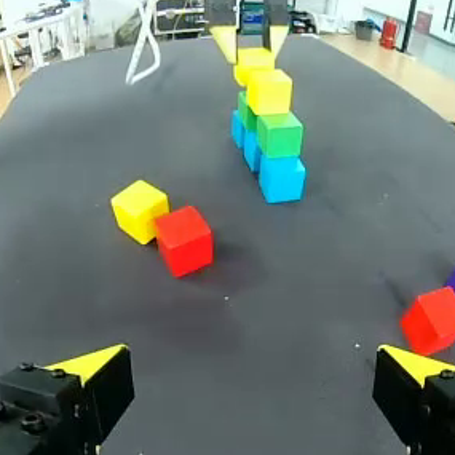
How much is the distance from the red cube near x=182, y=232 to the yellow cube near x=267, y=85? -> 0.135m.
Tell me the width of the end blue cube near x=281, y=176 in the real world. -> 0.036m.
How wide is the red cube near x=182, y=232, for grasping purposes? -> 0.034m.
